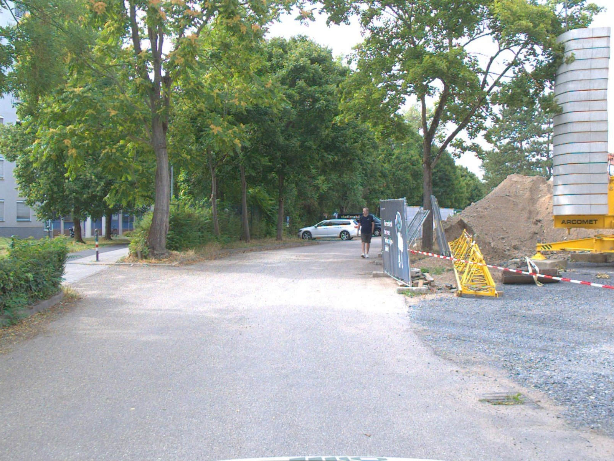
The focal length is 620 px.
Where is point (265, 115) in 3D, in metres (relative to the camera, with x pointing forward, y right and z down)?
(24.59, -1.64, -4.35)

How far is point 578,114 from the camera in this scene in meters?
17.6

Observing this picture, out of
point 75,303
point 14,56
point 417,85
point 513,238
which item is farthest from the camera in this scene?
point 513,238

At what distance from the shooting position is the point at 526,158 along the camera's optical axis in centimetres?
7565

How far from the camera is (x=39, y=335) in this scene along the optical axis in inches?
313

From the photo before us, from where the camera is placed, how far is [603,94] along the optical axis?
17.3 m

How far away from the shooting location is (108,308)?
10563mm

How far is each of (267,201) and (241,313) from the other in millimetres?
31108

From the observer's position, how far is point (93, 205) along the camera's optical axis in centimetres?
3389

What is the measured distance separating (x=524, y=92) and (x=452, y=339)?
11.4 meters

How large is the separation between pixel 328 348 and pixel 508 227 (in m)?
25.0

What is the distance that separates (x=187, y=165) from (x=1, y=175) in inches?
1292

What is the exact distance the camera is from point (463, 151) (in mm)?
25002

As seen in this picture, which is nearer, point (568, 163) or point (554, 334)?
point (554, 334)

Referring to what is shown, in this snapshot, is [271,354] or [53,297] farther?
[53,297]

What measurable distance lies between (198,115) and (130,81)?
273cm

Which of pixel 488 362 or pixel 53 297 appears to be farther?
pixel 53 297

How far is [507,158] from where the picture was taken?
78.1 metres

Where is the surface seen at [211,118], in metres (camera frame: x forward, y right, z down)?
(21.49, -3.32, -3.71)

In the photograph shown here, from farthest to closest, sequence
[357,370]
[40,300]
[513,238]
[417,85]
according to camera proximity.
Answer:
[513,238] → [417,85] → [40,300] → [357,370]

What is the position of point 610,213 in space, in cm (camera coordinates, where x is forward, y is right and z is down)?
(1810, 885, -48)

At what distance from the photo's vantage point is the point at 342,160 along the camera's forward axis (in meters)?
33.7

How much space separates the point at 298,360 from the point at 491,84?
58.0 ft
